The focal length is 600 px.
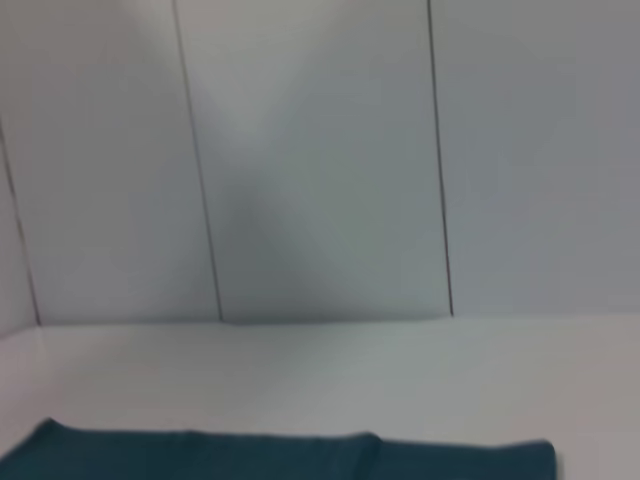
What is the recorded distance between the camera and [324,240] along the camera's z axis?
944 mm

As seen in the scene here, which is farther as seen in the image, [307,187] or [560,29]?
[307,187]

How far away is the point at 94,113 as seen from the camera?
1.013 meters

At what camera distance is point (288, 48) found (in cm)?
88.9

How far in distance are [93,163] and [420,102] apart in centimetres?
56.2

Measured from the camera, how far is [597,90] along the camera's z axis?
0.792 meters

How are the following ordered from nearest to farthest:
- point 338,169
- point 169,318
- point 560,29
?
point 560,29, point 338,169, point 169,318

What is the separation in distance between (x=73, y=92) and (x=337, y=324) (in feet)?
1.908

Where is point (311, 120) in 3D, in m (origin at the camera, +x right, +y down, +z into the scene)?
(-0.021, -0.181, 0.904)

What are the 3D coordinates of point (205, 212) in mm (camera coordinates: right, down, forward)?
(-197, -48, 993)

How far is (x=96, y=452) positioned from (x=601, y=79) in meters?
0.740

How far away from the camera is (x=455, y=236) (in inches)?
34.84

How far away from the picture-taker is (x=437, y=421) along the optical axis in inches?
23.49

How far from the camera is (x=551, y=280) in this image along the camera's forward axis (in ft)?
2.831

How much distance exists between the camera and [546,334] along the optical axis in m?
0.812

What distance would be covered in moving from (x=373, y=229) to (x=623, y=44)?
1.334ft

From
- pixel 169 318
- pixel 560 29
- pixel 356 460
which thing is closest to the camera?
pixel 356 460

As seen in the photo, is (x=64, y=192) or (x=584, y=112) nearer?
(x=584, y=112)

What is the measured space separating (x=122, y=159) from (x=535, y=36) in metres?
0.664

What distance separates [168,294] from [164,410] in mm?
377

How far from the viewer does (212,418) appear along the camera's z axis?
0.664 m

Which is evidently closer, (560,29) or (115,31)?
(560,29)

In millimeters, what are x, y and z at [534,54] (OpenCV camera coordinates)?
(272, -244, 798)
